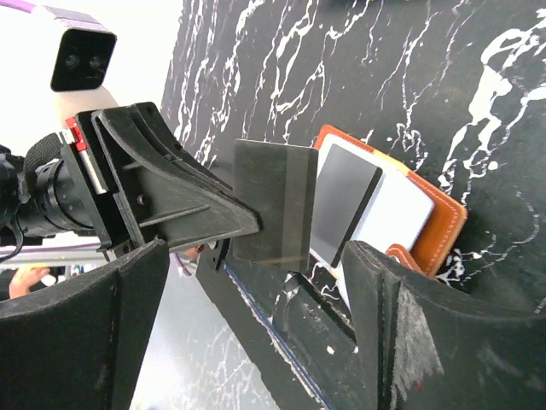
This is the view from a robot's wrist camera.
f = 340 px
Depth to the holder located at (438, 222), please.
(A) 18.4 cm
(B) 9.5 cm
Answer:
A
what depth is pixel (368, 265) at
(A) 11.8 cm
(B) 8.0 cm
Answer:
A
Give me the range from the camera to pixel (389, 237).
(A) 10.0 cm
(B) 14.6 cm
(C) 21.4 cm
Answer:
C
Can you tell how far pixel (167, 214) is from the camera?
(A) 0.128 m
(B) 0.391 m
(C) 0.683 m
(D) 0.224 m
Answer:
D
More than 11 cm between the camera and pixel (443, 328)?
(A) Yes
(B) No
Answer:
B
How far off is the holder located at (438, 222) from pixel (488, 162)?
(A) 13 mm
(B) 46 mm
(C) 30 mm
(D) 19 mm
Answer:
B
